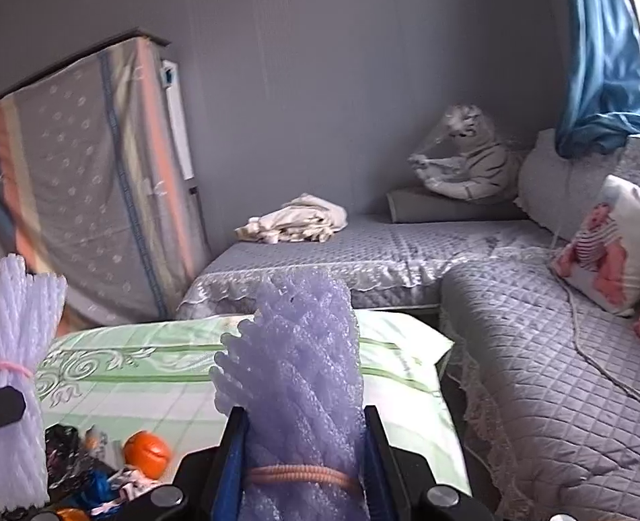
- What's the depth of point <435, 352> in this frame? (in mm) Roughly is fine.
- 739 mm
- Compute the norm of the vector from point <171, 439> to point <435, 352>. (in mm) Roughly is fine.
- 498 mm
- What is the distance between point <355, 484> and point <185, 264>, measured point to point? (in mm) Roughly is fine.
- 2079 mm
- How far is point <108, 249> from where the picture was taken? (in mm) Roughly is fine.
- 2019 mm
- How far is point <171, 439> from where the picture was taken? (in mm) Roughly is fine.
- 443 mm
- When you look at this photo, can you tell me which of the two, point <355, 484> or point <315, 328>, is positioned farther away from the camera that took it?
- point <315, 328>
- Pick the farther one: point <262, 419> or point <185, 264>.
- point <185, 264>
